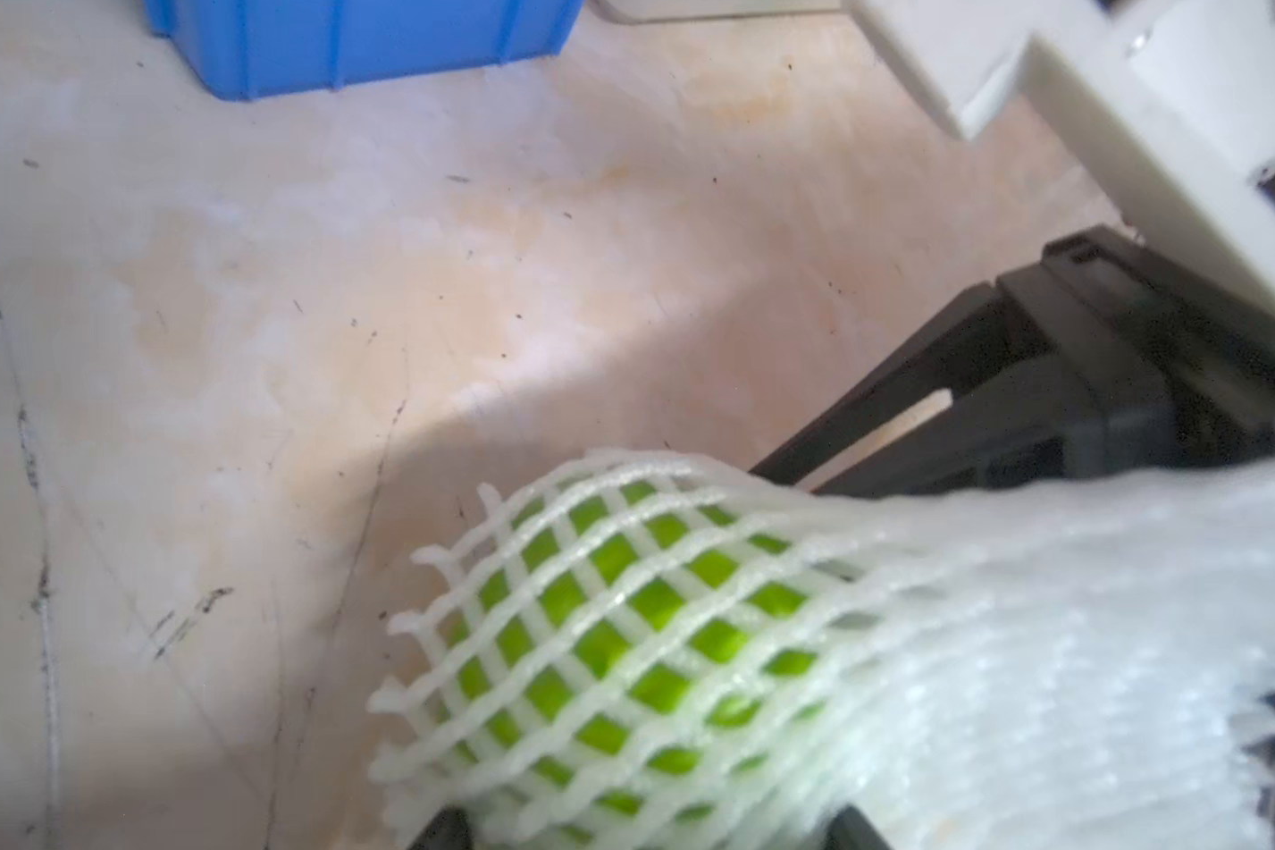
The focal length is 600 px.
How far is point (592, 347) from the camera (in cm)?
17.8
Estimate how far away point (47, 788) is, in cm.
9.9
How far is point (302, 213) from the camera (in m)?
0.149
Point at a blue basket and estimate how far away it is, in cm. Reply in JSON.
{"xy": [272, 31], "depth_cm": 13.9}
